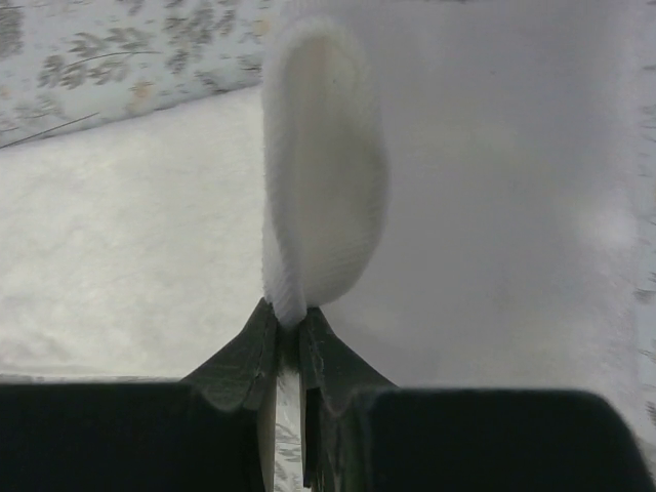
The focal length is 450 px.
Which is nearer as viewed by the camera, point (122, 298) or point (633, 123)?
point (633, 123)

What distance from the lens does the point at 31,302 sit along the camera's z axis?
0.368 metres

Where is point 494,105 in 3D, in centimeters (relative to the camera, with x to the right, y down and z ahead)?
(8.8, -7.5, 24.4)

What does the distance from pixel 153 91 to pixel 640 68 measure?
0.278 meters

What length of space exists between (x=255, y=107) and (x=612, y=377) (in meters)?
0.268

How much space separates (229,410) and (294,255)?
0.093 metres

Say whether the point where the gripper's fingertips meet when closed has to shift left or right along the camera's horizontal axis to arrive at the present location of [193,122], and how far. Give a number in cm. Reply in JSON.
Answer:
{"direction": "left", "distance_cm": 7.8}

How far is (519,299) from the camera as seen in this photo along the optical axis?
27.1cm

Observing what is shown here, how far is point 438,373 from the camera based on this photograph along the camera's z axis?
0.981 ft

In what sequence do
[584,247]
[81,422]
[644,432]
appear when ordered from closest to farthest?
[81,422]
[584,247]
[644,432]

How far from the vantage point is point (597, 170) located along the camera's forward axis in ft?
0.789

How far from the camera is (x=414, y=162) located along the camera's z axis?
0.263 m

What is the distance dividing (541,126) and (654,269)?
96 millimetres

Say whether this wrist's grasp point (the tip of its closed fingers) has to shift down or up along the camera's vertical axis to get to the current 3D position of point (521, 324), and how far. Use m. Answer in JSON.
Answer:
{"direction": "down", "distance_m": 0.028}

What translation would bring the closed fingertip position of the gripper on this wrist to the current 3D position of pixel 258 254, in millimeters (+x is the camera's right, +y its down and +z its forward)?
(-36, -13, 160)

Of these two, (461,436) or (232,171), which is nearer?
(461,436)

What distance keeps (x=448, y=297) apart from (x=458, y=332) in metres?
0.025

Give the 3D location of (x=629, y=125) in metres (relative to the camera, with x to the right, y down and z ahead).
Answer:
(0.148, -0.059, 0.231)

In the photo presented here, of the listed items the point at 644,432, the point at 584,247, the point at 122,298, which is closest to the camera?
the point at 584,247

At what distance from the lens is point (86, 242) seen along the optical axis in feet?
1.110

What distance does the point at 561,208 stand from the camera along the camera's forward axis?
0.250 m

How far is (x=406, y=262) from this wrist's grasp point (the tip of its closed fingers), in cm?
14.7

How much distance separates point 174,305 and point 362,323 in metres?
0.146

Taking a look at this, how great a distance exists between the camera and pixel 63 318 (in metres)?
0.361

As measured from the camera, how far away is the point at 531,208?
254 millimetres

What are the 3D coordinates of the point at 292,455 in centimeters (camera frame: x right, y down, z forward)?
(-2.9, 16.6, 34.7)

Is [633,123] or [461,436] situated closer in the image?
[461,436]
